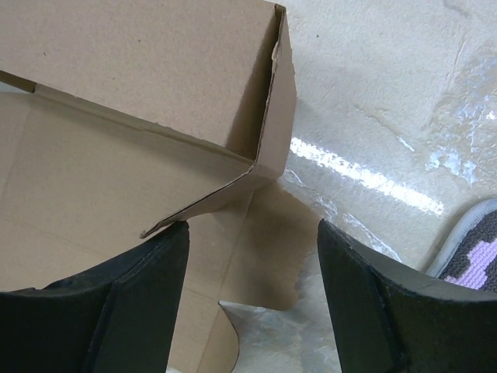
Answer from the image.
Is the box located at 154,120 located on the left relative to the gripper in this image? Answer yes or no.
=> yes
